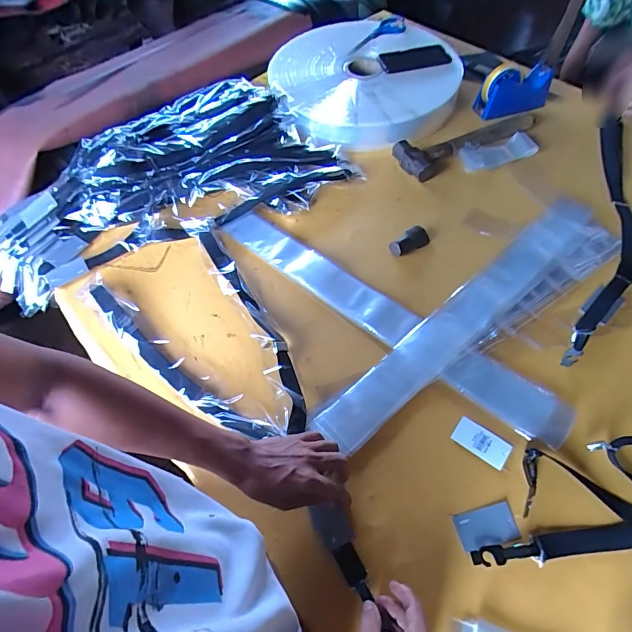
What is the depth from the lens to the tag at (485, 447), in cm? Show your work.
Opposite edges: (456, 426), (507, 459)
Actual size across the line of sight ≈ 8.5 cm
Size in the image = √((507 − 456)² + (459 − 426)²) = 61 px
Focal length ≈ 400 px
Distance from the camera = focal length × actual size ÷ size in the image = 400 × 8.5 ÷ 61 = 55.7 cm
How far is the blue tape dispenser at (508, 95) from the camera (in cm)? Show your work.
Opposite edges: (475, 99), (551, 81)
Actual size across the line of sight ≈ 17.9 cm
Size in the image = √((551 − 475)² + (99 − 81)²) = 78 px
Distance from the camera = focal length × actual size ÷ size in the image = 400 × 17.9 ÷ 78 = 91.8 cm
